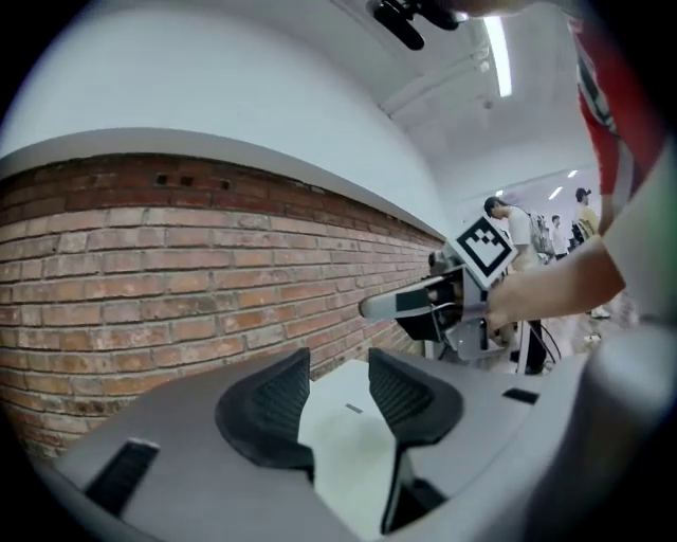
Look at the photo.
- Tell me the distance from the viewpoint to the spot at column 452, row 275.
[a] 149 millimeters
[b] 84 millimeters
- a
- I wonder if the spot at column 293, row 302 is further away from the camera than the spot at column 408, row 161.
[a] Yes
[b] No
- b
- Range to the spot at column 321, row 186?
[a] 616 millimeters
[b] 285 millimeters
- a
- From the camera's point of view, which is nearer: the spot at column 202, row 248 or the spot at column 425, row 144?
[a] the spot at column 425, row 144
[b] the spot at column 202, row 248
- b
- depth of the spot at column 362, row 331
[a] 714 millimeters
[b] 1066 millimeters
- a
- Quick check: how far is the spot at column 202, row 248 from the spot at column 321, row 186?
[a] 318 millimeters
[b] 490 millimeters
[c] 207 millimeters
- b
